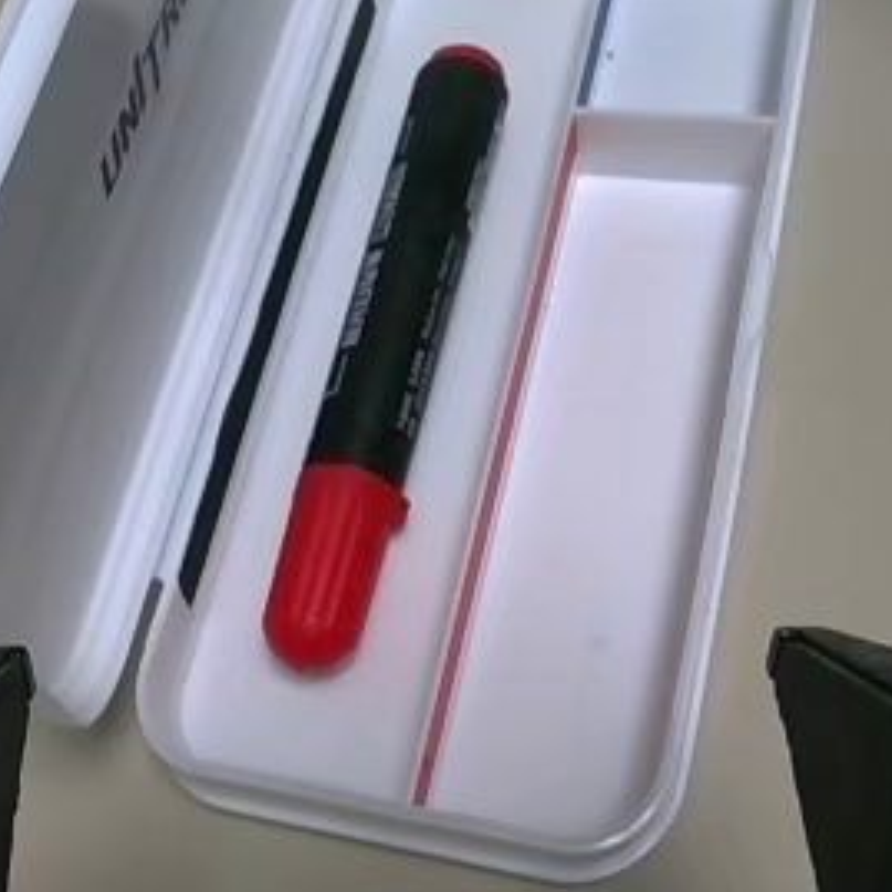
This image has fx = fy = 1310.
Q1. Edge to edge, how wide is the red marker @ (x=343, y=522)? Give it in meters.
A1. about 0.017 meters

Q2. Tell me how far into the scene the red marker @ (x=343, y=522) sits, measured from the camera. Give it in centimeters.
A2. about 21.6 centimeters

